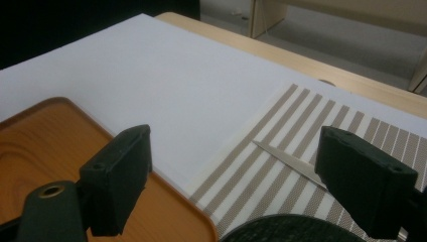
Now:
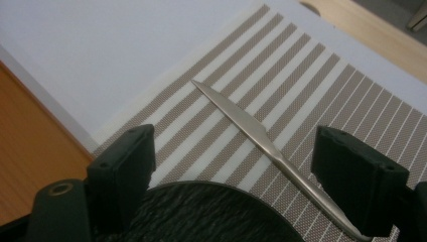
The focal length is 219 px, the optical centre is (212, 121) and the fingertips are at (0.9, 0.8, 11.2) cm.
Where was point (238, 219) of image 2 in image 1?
out of view
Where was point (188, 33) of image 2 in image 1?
[242, 109]
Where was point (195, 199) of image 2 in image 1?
[282, 230]
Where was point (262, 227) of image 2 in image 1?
out of view
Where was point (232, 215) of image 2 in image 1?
out of view
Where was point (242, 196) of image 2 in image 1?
[321, 223]
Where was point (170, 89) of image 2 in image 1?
[238, 148]
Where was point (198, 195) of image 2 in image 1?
[284, 226]
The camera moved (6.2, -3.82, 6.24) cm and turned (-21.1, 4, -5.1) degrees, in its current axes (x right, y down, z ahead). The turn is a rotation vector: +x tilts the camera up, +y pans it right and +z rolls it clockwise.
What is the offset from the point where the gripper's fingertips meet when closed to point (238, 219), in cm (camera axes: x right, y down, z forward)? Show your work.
Same point in image 1: out of view, so can't triangulate
Depth by eye: about 18.0 cm
Right of the camera = (x - centre x) * depth / focal length = (238 - 212) * 18.0 / 219 = 2.1 cm
Down from the camera = (y - centre y) * depth / focal length = (219 - 121) * 18.0 / 219 = 8.1 cm
From the fingertips = (right, down, depth) - fingertips = (2.1, 8.1, 18.0) - (0.9, 0.8, 11.2) = (1.2, 7.3, 6.8) cm
Between the fingers? no
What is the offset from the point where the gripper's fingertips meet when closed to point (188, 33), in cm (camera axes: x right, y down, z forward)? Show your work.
Same point in image 1: (242, 109)
Lens distortion: small
Corrected for the turn = (242, 109) rotated by (21.1, -4, 5.1) degrees = (233, 25)
Parallax in x = 233 - 188 = 45 px
Pixels from centre = 233 - 212 = 21 px
Depth = (focal length * move right - pixels from centre * move ahead) / parallax = (219 * 6.2 - 21 * 6.24) / 45 = (1357.8 - 131.04) / 45 = 1226.76 / 45 = 27.3 cm
Right of the camera = (x - centre x) * depth / focal length = (188 - 212) * 27.3 / 219 = -3.0 cm
Down from the camera = (y - centre y) * depth / focal length = (33 - 121) * 27.3 / 219 = -11.0 cm
From the fingertips = (right, down, depth) - fingertips = (-3.0, -11.0, 27.3) - (0.9, 0.8, 11.2) = (-3.9, -11.8, 16.1) cm
Between the fingers? no
